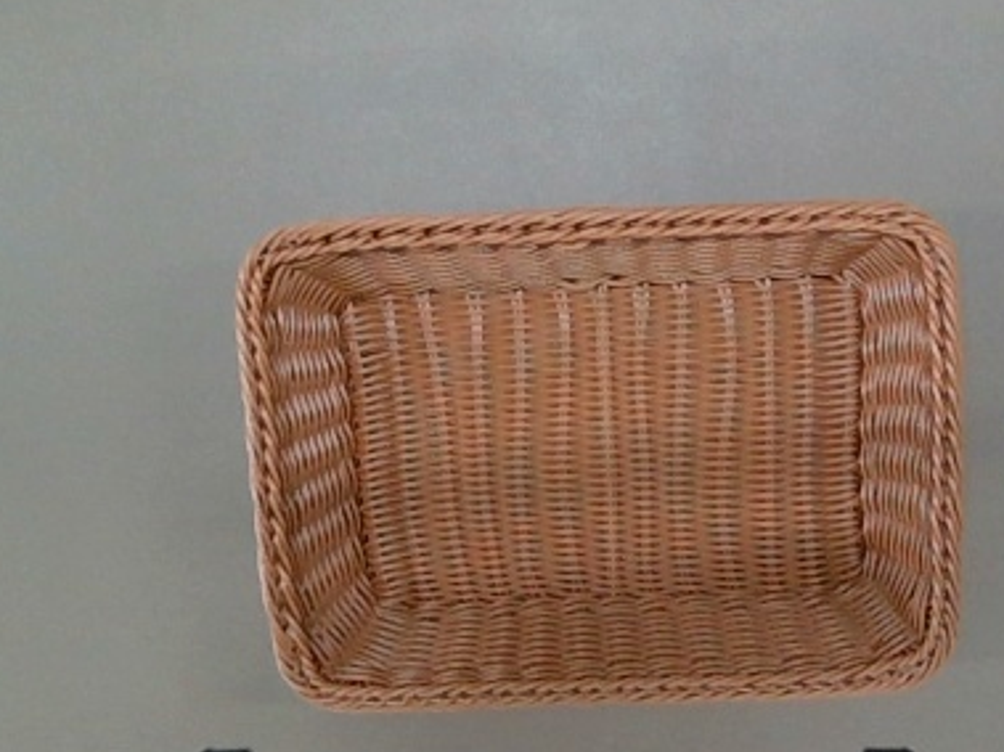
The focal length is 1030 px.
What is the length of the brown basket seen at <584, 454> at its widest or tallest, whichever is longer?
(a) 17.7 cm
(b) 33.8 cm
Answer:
b
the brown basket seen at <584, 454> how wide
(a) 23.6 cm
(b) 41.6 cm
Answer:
a
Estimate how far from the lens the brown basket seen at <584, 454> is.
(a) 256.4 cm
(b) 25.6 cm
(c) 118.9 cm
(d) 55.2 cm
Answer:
d
